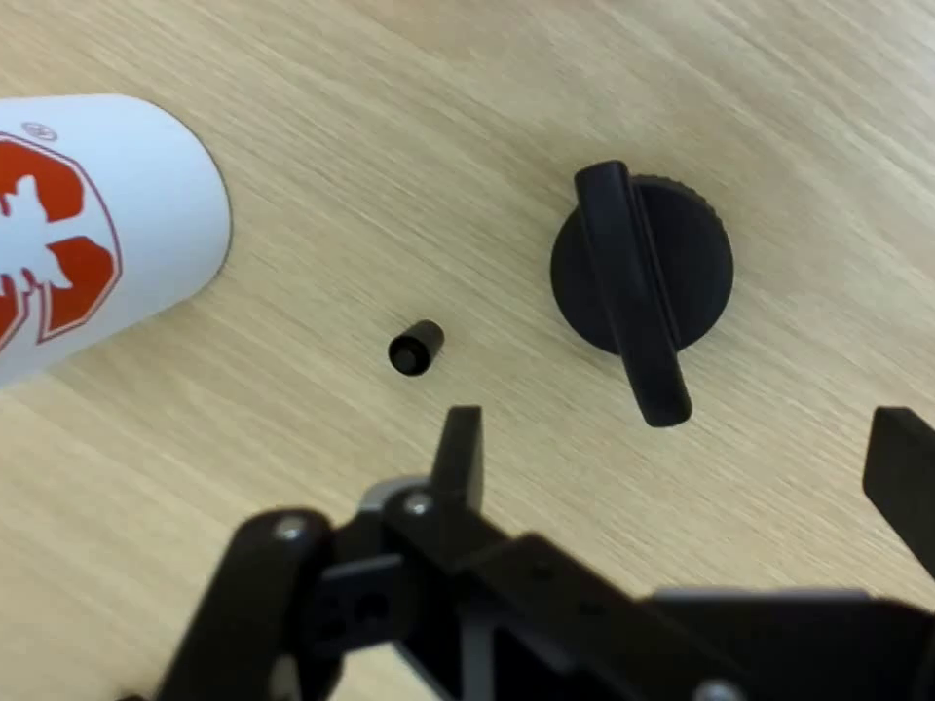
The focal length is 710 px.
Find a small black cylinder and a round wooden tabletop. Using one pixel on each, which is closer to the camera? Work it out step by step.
Small black cylinder: pixel (415, 348), depth: about 28.5 cm
Round wooden tabletop: pixel (836, 146), depth: about 25.4 cm
Compare the depths: 25.4 < 28.5
Closer to the camera: round wooden tabletop
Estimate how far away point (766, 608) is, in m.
0.09
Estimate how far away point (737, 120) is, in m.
0.26
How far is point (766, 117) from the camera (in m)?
0.26
